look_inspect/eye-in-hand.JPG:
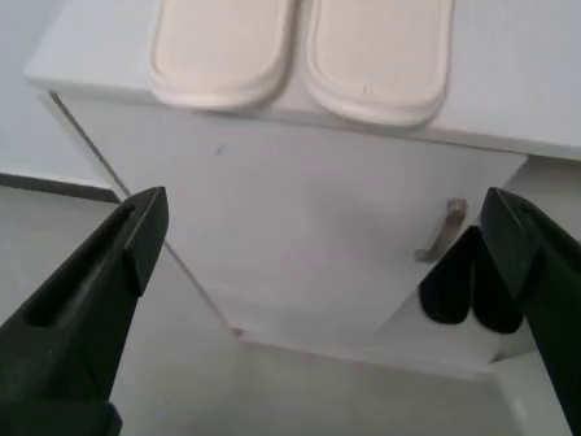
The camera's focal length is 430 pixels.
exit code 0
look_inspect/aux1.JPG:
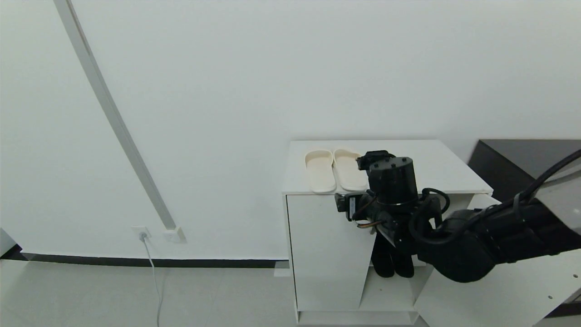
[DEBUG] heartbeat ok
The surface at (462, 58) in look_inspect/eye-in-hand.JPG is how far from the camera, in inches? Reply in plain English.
The picture puts the surface at (462, 58) in look_inspect/eye-in-hand.JPG at a depth of 10 inches.
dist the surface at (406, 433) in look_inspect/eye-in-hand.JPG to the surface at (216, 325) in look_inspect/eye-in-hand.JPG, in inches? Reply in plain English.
Going straight from the surface at (406, 433) in look_inspect/eye-in-hand.JPG to the surface at (216, 325) in look_inspect/eye-in-hand.JPG covers 16 inches.
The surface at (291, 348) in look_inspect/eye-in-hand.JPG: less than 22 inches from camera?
no
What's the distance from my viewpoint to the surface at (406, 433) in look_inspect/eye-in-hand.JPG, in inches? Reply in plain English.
From the lens, the surface at (406, 433) in look_inspect/eye-in-hand.JPG is about 29 inches away.
